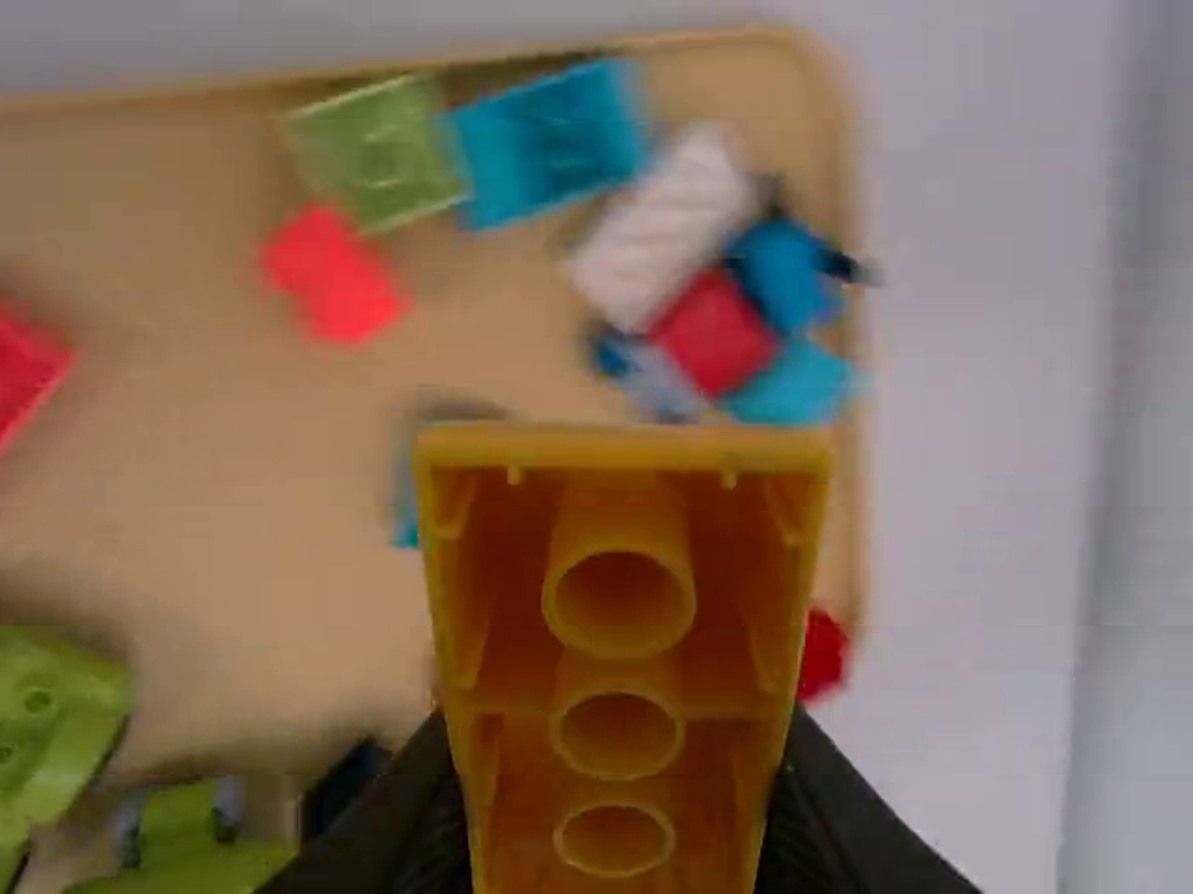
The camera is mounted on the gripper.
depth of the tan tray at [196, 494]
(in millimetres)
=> 205 mm
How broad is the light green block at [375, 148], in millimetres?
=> 39 mm
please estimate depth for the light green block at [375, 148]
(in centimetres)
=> 18.1 cm
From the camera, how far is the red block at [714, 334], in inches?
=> 9.1 in
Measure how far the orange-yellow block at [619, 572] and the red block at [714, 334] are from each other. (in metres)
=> 0.177 m
